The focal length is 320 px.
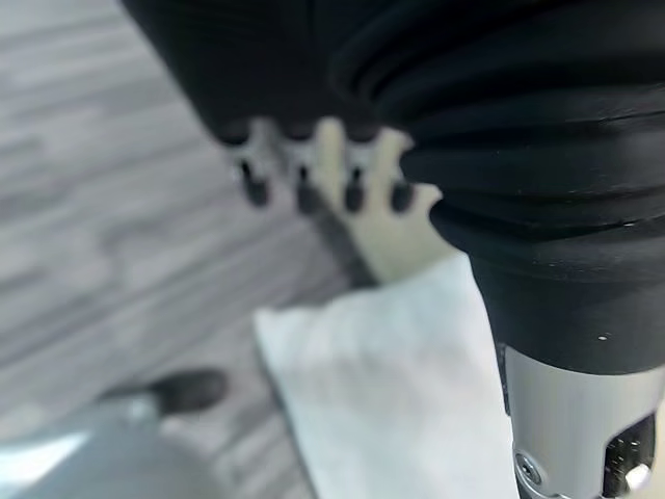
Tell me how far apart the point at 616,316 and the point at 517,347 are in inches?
1.02

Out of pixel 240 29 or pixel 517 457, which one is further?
pixel 517 457

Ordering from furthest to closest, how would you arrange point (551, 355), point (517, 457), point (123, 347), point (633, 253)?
1. point (123, 347)
2. point (517, 457)
3. point (551, 355)
4. point (633, 253)

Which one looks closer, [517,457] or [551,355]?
[551,355]

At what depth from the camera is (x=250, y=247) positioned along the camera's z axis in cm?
69.1

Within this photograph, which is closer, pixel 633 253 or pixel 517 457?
pixel 633 253

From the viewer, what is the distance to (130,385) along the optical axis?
1.871ft

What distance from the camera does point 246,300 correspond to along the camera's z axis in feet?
2.16

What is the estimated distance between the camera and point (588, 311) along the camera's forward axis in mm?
76

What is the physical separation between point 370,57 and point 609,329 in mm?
81

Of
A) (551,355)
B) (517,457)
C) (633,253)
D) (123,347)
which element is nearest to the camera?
(633,253)

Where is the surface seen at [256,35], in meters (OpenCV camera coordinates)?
(-0.018, -0.051, 0.072)

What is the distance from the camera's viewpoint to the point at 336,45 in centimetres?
6.6

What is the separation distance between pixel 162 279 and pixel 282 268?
22.9 centimetres

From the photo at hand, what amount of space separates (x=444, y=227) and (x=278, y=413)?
0.62 meters

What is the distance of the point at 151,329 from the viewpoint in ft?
1.98

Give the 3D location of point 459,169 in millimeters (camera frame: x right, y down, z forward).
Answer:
(25, -21, 68)

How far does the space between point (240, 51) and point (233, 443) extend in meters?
0.65

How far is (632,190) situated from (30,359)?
766 mm

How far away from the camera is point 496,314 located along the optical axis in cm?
9.6

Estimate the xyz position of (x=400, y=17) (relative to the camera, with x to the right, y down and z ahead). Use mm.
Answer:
(11, -44, 57)

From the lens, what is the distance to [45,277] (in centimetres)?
58.0

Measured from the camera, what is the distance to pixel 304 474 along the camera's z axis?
1.995 feet
